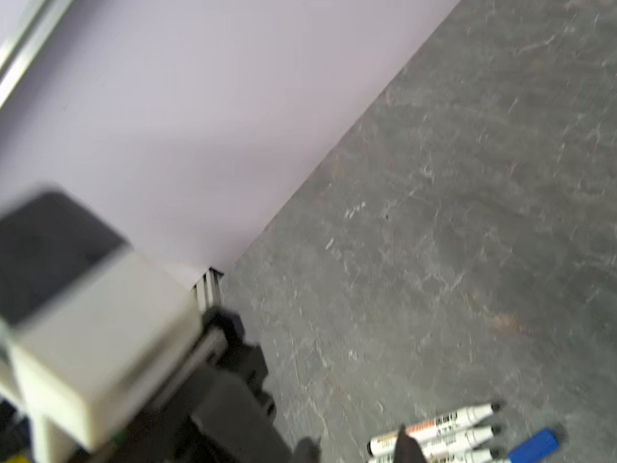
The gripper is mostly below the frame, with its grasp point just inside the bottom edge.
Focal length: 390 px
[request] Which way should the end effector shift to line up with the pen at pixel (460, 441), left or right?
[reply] right
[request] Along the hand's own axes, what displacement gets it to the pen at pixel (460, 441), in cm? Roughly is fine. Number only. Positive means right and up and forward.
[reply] [8, -18, 14]
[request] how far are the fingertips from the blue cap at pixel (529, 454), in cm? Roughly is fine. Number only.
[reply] 23
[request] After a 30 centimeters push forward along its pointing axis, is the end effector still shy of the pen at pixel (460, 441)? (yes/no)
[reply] No
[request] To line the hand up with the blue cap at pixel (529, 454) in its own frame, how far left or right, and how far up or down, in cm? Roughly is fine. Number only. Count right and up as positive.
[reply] [12, -16]
